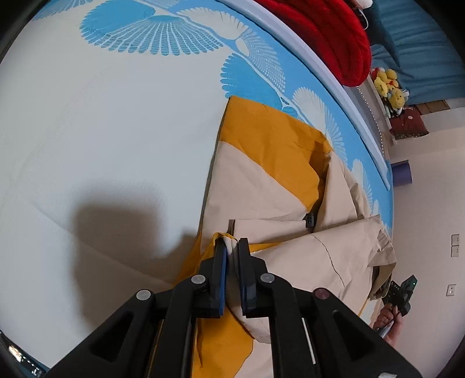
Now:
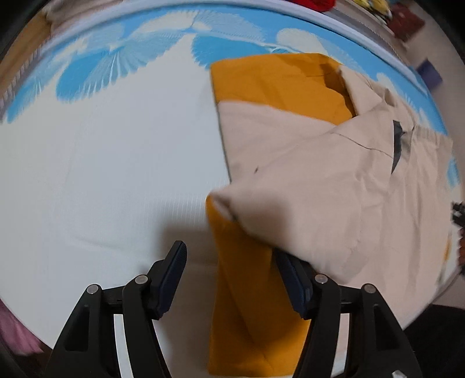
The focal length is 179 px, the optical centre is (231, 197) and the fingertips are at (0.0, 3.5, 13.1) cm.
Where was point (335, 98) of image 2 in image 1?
[313, 179]
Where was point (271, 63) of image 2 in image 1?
[280, 124]
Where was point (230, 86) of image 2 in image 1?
[240, 132]
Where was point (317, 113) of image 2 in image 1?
[292, 187]
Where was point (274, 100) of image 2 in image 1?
[268, 163]
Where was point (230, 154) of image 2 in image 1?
[214, 194]
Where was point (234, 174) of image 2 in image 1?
[209, 213]
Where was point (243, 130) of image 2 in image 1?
[233, 179]
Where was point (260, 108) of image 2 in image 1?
[254, 165]
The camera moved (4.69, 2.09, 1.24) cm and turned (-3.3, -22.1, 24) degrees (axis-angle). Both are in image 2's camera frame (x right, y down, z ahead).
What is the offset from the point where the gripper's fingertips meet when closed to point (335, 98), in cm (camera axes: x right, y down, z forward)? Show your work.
In image 1: (313, 179)
Lens distortion: too large to triangulate
Estimated depth ~ 18.1 cm
Right of the camera ~ 13.8 cm
Down from the camera ~ -13.2 cm
Offset = (right, down, depth) - fingertips = (13.8, -13.2, 18.1) - (0.0, 3.5, 13.1) = (13.8, -16.7, 5.0) cm
Would the fingertips close on that exact spot? no
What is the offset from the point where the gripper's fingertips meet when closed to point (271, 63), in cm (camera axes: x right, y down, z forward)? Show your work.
In image 1: (280, 124)
Lens distortion: too large to triangulate
Estimated depth ~ 18.2 cm
Right of the camera ~ 5.1 cm
Down from the camera ~ -17.5 cm
Offset = (right, down, depth) - fingertips = (5.1, -17.5, 18.2) - (0.0, 3.5, 13.1) = (5.1, -21.0, 5.1) cm
Would the fingertips close on that exact spot? no
